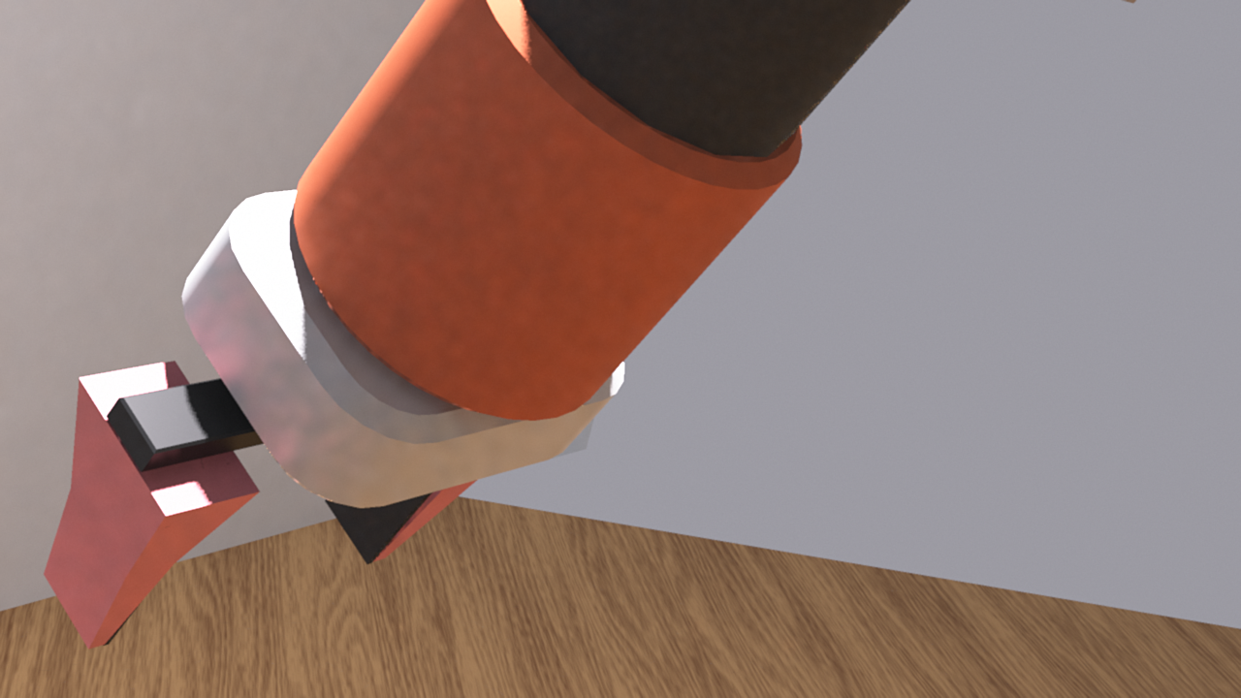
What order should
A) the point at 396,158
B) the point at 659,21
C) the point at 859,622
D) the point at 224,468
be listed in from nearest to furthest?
the point at 659,21 < the point at 396,158 < the point at 224,468 < the point at 859,622

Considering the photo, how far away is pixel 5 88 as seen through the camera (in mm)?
2916

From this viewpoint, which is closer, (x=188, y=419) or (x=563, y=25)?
(x=563, y=25)

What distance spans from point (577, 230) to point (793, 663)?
11.913 ft

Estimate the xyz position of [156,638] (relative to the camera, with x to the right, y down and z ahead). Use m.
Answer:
(-0.741, 0.462, 3.323)

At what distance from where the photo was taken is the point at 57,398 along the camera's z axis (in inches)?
127.04

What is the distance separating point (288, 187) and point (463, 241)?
327.4 centimetres

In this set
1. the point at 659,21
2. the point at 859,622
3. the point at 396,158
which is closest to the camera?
the point at 659,21

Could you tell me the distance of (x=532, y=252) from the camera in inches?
12.86

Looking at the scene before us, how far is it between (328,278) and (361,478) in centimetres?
3.4

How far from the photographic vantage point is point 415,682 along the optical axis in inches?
134.04

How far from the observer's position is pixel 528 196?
32.1 centimetres

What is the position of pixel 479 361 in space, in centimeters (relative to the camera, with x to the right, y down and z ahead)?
(-2.3, 0.2, 34.1)

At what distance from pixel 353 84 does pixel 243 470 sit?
3.308 meters

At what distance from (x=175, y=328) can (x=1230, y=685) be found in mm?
2349

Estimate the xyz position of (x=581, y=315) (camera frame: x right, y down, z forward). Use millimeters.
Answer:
(-6, -5, 337)

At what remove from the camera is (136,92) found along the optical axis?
10.323 ft

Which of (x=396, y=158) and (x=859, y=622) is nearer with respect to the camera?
(x=396, y=158)

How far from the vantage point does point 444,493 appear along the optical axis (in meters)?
0.433

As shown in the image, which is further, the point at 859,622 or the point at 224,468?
the point at 859,622

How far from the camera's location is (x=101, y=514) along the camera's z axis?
0.364 metres

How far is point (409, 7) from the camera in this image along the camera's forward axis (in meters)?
3.671

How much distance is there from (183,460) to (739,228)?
0.101 m
